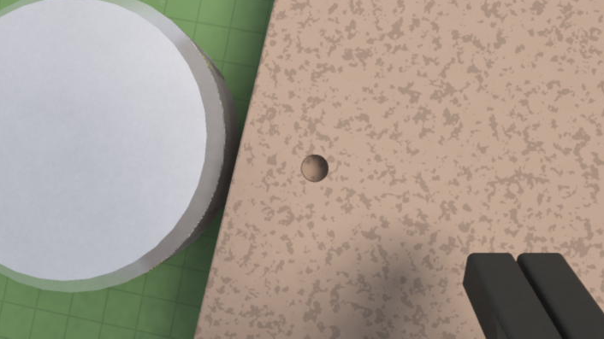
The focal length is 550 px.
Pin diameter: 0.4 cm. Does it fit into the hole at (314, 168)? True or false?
True
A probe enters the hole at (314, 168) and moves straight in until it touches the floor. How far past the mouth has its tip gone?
0.7 cm
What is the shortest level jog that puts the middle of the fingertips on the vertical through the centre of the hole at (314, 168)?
4.0 cm
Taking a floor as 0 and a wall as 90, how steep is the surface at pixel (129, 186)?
0 deg
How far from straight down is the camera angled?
3 deg
